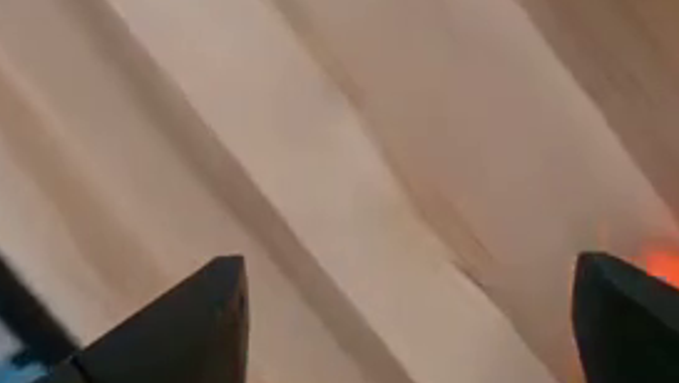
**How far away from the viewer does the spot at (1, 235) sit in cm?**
26.1 centimeters.

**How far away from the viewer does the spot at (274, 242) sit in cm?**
23.2 centimeters.

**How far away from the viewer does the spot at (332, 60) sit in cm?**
20.4 centimeters.

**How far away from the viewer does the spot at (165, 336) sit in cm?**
8.1 centimeters.

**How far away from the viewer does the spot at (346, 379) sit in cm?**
24.6 centimeters.

